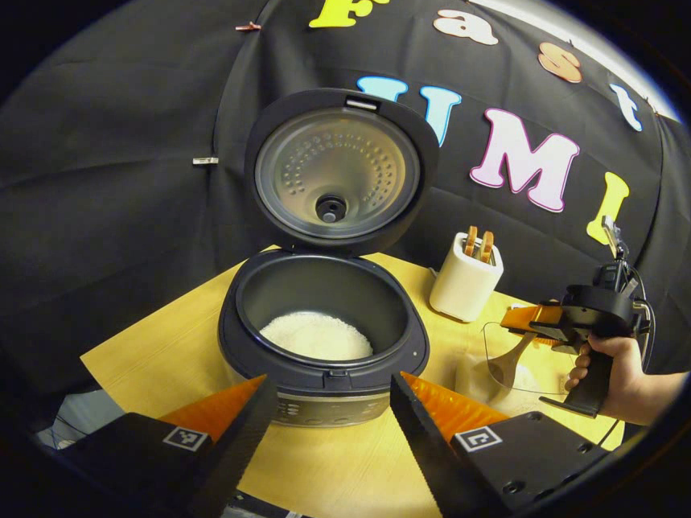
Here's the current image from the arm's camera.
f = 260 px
Does point column 450, row 104 appear deeper in the image than point column 376, row 367? Reply YES or NO. YES
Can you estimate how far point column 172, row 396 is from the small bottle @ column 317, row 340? I can't answer that: there isn't a small bottle in the photo.
How far does point column 284, row 286 sit from point column 317, row 318? approximately 7.8 centimeters
